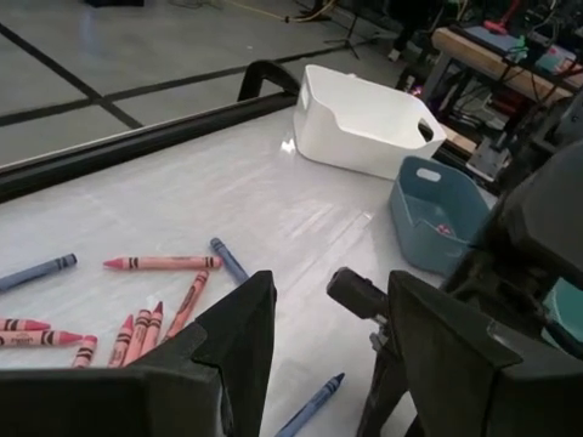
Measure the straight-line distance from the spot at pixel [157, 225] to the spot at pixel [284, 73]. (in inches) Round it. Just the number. 15
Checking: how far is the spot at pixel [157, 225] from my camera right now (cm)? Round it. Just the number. 35
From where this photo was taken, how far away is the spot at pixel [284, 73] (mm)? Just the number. 620
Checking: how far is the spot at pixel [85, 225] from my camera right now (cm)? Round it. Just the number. 32
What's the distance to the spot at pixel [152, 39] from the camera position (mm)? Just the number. 2589
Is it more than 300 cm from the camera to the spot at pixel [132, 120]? no
